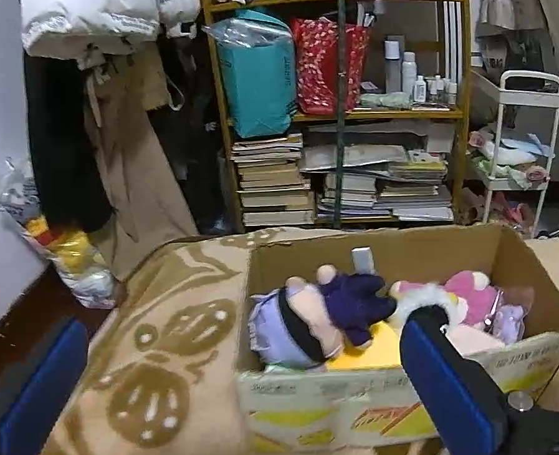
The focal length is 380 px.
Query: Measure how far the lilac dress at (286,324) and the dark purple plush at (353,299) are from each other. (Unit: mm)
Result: 49 millimetres.
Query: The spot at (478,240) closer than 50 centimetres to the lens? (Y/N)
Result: Y.
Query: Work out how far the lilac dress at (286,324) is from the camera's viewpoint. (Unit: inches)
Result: 10.4 inches.
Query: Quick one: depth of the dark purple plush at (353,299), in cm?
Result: 25.6 centimetres.
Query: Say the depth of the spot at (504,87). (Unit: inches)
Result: 29.7 inches.
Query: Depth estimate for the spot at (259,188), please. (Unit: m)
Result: 1.108 metres.
